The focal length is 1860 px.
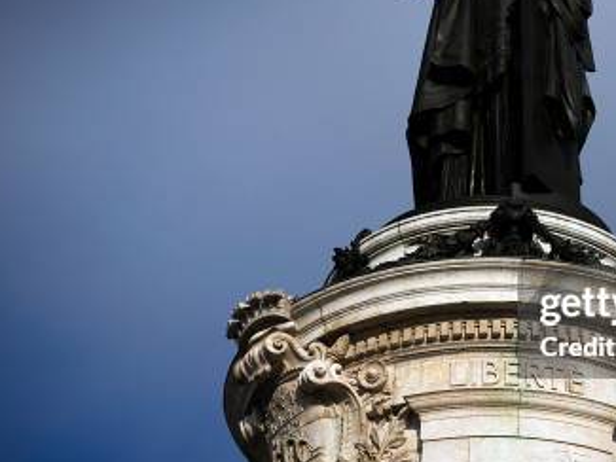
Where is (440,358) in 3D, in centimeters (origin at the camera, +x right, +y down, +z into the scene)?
(111, 107, 1557)

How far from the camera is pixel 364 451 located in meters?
15.2

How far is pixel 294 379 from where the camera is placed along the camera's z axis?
16077mm

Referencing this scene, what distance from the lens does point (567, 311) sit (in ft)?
50.9

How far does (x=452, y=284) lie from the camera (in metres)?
15.7

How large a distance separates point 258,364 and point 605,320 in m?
3.02

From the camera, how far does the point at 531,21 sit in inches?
780

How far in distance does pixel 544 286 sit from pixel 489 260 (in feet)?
1.70

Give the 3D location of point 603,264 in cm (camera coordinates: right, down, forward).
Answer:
(269, 30, 1685)

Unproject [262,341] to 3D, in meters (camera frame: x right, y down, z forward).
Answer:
(-0.39, 0.96, 16.24)

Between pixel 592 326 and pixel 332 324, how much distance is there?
2.25m

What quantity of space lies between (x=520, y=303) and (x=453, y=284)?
59 centimetres

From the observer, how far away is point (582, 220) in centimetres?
1768

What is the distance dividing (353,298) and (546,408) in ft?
6.89

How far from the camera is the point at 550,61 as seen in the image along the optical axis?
19666 millimetres

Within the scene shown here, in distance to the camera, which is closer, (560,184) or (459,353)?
(459,353)

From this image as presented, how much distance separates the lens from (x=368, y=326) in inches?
632

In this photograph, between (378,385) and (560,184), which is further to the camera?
(560,184)

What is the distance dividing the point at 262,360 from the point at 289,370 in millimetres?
247

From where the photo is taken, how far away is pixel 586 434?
15.0 meters
